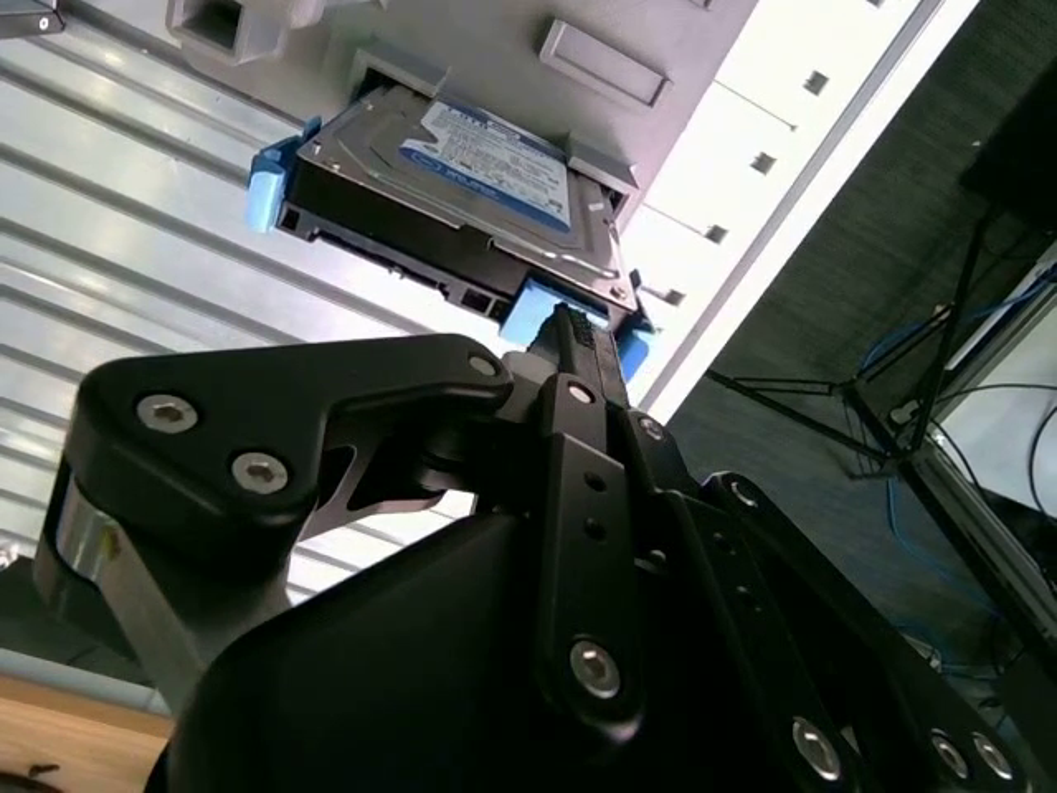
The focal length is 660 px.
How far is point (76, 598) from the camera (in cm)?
8.2
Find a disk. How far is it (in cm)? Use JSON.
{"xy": [479, 174], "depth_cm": 21.3}
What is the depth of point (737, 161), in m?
0.31
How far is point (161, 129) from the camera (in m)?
0.31
